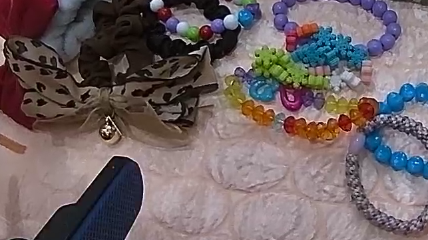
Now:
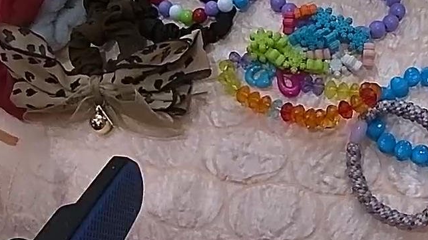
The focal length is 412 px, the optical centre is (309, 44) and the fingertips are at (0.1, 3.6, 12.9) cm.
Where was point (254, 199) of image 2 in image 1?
[257, 207]
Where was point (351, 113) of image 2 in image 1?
[350, 126]
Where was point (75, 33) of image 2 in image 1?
[84, 46]
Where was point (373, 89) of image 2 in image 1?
[371, 104]
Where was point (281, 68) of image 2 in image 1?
[284, 83]
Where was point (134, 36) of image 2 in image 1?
[142, 50]
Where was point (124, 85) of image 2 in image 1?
[134, 97]
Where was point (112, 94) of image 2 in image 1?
[122, 106]
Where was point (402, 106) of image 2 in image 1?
[398, 120]
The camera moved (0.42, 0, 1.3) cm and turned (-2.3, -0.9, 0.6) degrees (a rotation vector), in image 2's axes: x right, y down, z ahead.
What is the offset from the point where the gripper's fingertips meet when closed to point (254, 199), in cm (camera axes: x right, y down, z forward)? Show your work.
In image 1: (257, 207)
Lens distortion: significant, but it mostly cancels in the depth
With the camera's turn undone = (257, 207) rotated by (2.3, 0.9, -0.6) degrees = (266, 188)
Shift in x = 266 - 254 = 12 px
Pixels from centre = 266 - 309 = -43 px
Depth = (focal length * move right - pixels from centre * move ahead) / shift = (412 * 0.42 - (-43) * 1.3) / 12 = (173.04 - (-55.9)) / 12 = 228.94 / 12 = 19.1 cm
Right of the camera: about -2.7 cm
Down from the camera: about 7.6 cm
Offset = (right, down, depth) - fingertips = (-2.7, 7.6, 19.1) - (0.1, 3.6, 12.9) = (-2.8, 4.0, 6.2) cm
Would closing now pinch that exact spot? no
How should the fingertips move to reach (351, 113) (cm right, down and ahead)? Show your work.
In image 1: (350, 126)
Lens distortion: small
With the camera's turn undone = (350, 126) rotated by (2.3, 0.9, -0.6) degrees = (357, 109)
Shift in x = 357 - 351 = 6 px, too small to triangulate
Estimated depth: about 19.4 cm
Right of the camera = (x - centre x) * depth / focal length = (351 - 309) * 19.4 / 412 = 2.0 cm
Down from the camera = (y - centre y) * depth / focal length = (113 - 44) * 19.4 / 412 = 3.2 cm
Offset = (right, down, depth) - fingertips = (2.0, 3.2, 19.4) - (0.1, 3.6, 12.9) = (1.9, -0.4, 6.5) cm
Would closing now pinch that exact spot? no
